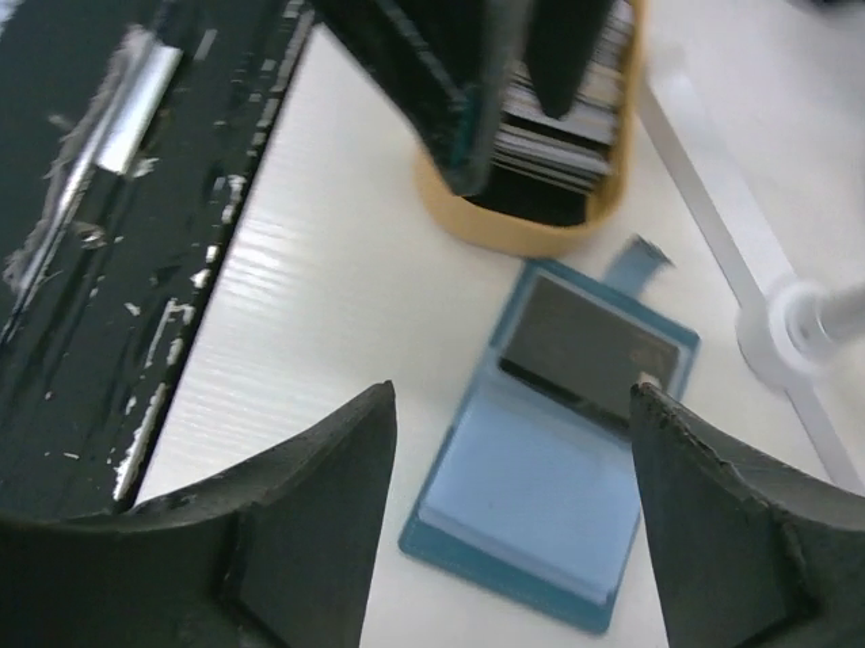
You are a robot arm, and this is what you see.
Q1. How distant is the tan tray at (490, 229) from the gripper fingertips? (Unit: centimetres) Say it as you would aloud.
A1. Fifteen centimetres

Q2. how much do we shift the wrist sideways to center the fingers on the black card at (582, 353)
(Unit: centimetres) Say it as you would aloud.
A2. Right three centimetres

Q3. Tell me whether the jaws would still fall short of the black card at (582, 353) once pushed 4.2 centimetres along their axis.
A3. Yes

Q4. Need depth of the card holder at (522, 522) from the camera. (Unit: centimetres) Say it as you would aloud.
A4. Twenty-six centimetres

